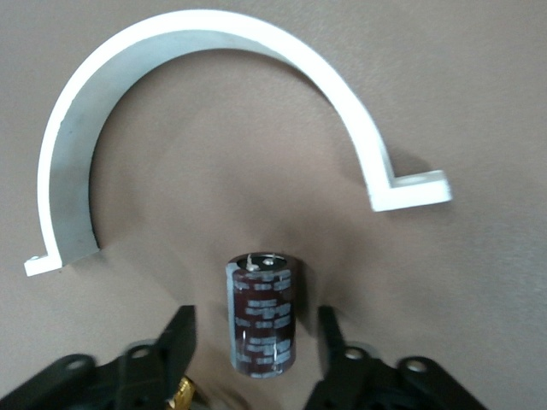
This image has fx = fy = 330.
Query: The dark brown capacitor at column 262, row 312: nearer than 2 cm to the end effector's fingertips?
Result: no
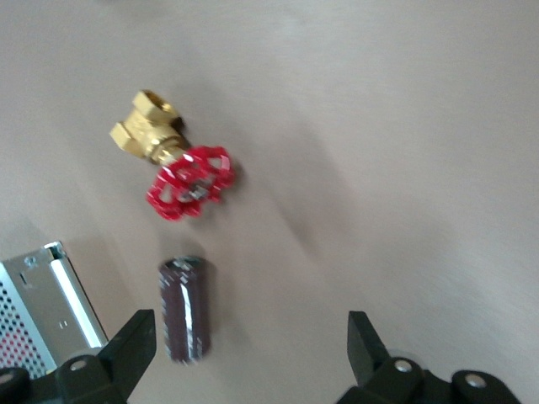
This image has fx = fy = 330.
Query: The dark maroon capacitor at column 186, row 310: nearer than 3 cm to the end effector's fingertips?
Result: no
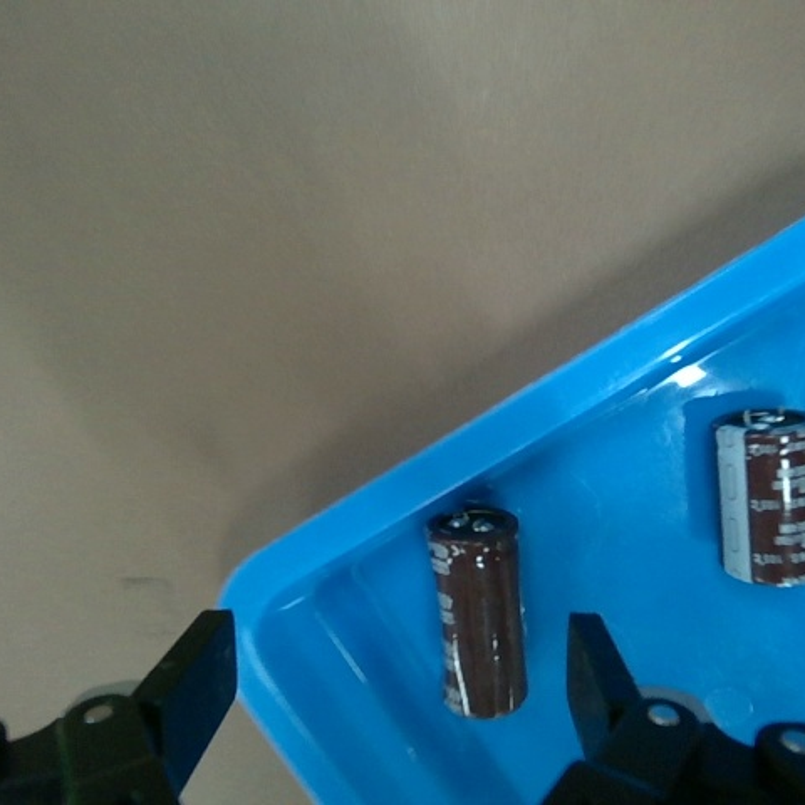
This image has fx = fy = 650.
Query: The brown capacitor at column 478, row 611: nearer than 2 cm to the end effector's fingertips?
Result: no
